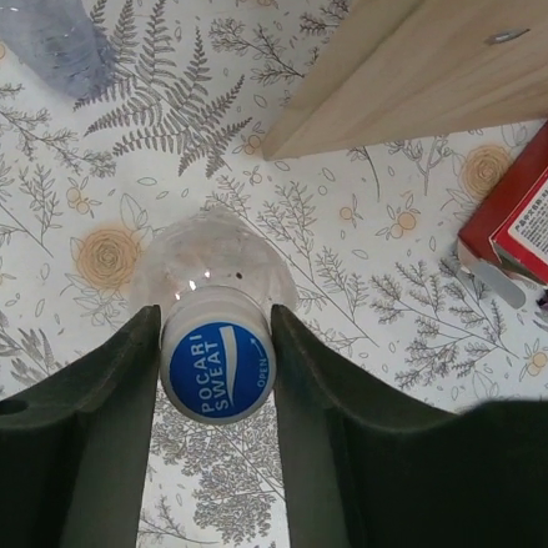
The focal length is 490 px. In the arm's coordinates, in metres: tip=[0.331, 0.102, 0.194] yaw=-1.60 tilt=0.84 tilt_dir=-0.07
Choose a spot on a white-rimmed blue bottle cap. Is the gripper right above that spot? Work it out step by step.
White-rimmed blue bottle cap: at (217, 355)
Going straight down, the gripper lands at: (215, 316)
Error right in the image ≈ -0.001 m
Error up in the image ≈ -0.005 m
Image right, in the arm's axes = (cos(yaw), sin(yaw)) = (cos(-1.60), sin(-1.60)) = (-0.029, -1.000)
Image up, in the arm's axes = (-sin(yaw), cos(yaw)) = (1.000, -0.029)
Move = error right × image right + error up × image up = -0.001 × (-0.029, -1.000) + (-0.005) × (1.000, -0.029) = (-0.005, 0.001) m
Goal = tip + move = (0.331, 0.102) + (-0.005, 0.001) = (0.326, 0.103) m
Distance to move = √((-0.005)² + 0.001²) = 0.005 m
Lined up (within 0.02 m)? 0.005 < 0.02, so yes
